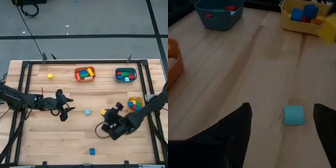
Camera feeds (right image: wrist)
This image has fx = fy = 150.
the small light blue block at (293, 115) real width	1.3 inches.
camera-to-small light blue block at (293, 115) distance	9.5 inches.
